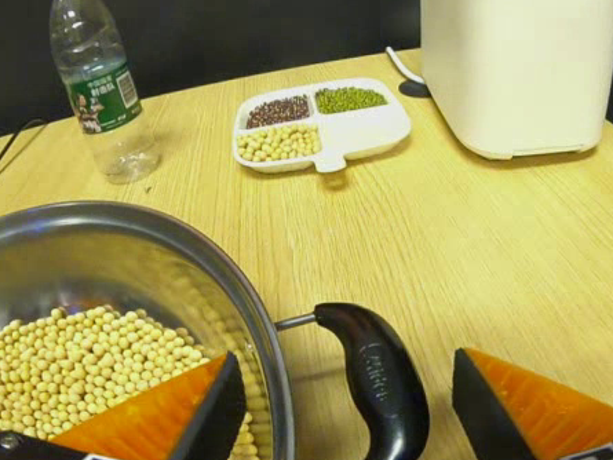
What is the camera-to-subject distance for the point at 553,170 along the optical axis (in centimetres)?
27.9

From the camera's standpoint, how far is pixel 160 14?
516mm

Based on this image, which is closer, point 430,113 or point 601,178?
point 601,178

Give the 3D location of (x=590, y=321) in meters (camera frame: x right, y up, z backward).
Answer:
(0.137, -0.057, -0.182)

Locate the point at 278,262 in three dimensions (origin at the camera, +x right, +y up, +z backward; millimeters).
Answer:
(-16, -22, -261)

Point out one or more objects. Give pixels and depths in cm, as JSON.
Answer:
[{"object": "pot", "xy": [59, 238], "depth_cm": 20.6}, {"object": "beans", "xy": [46, 373], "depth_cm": 19.3}]

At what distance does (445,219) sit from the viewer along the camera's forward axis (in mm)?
263

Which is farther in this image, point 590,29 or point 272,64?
point 272,64

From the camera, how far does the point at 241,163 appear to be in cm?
33.1

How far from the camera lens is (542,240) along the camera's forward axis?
232mm

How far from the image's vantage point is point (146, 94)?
0.60 meters

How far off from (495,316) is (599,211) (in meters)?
0.12

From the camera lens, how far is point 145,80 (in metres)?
0.58

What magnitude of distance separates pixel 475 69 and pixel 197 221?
223mm

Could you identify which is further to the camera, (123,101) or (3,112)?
(3,112)

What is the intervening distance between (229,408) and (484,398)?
0.255 feet

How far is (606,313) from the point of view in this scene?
0.598 feet

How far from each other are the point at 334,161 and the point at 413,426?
0.753 feet
